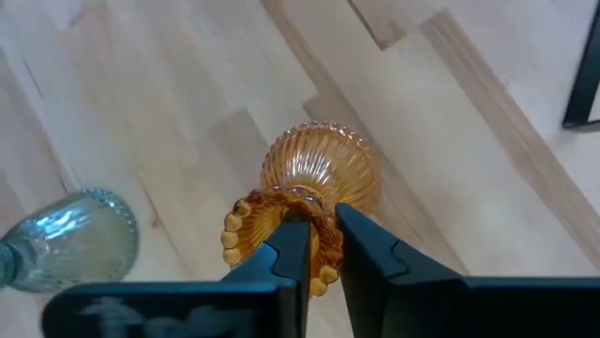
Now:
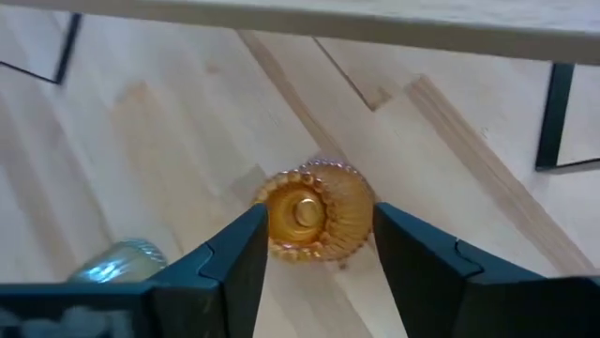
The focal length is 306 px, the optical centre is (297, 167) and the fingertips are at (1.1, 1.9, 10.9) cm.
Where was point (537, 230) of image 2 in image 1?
[556, 193]
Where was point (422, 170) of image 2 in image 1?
[434, 123]
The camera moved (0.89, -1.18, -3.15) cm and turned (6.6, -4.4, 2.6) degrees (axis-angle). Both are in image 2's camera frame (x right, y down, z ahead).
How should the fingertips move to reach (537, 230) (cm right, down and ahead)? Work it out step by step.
Same point in image 1: (556, 193)
Lens distortion: small
Corrected for the turn = (556, 193) rotated by (-6.6, 4.4, -2.6) degrees = (606, 219)
Disparity in x = 606 − 537 = 69 px
Pixels from centre = 606 − 297 = 309 px
Depth = (focal length × move right − pixels from centre × move ahead) ÷ disparity = (306 × 0.89 − 309 × (-3.15)) ÷ 69 = (272.34 − (-973.35)) ÷ 69 = 1245.69 ÷ 69 = 18.1 cm
Right of the camera ≈ 14.4 cm
Down from the camera ≈ 3.8 cm
Offset = (right, down, depth) − fingertips = (14.4, 3.8, 18.1) − (1.1, 1.9, 10.9) = (13.3, 1.9, 7.2) cm
Would closing now pinch that exact spot? no
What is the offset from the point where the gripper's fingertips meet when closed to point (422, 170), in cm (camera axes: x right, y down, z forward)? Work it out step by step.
Same point in image 1: (434, 123)
Lens distortion: small
Corrected for the turn = (434, 123) rotated by (-6.6, 4.4, -2.6) degrees = (460, 151)
Disparity in x = 460 − 422 = 38 px
Pixels from centre = 460 − 297 = 163 px
Depth = (focal length × move right − pixels from centre × move ahead) ÷ disparity = (306 × 0.89 − 163 × (-3.15)) ÷ 38 = (272.34 − (-513.45)) ÷ 38 = 785.79 ÷ 38 = 20.7 cm
Right of the camera = (x − centre x) × depth ÷ focal length = (422 − 297) × 20.7 ÷ 306 = 8.5 cm
Down from the camera = (y − centre y) × depth ÷ focal length = (170 − 167) × 20.7 ÷ 306 = 0.2 cm
Offset = (right, down, depth) − fingertips = (8.5, 0.2, 20.7) − (1.1, 1.9, 10.9) = (7.4, -1.7, 9.8) cm
Would closing now pinch that exact spot? no
